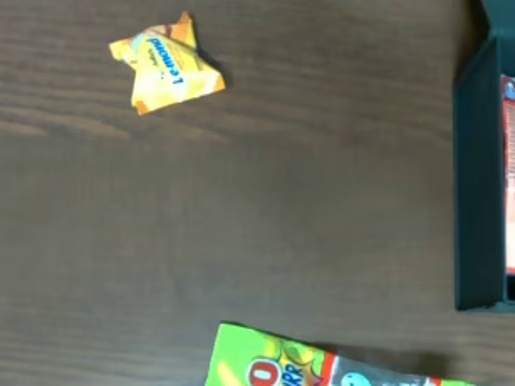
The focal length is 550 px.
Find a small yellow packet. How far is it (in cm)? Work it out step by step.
Pixel: (178, 78)
Edge pixels: (151, 28), (181, 101)
Span in pixels = √((181 - 151)² + (101 - 28)²) = 79 px
Real span ≈ 5.8 cm
Distance from the camera = focal length · real span / span in pixels = 550 · 5.8 / 79 = 40.4 cm
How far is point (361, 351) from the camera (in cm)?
40.5
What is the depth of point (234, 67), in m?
0.422
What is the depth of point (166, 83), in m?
0.382
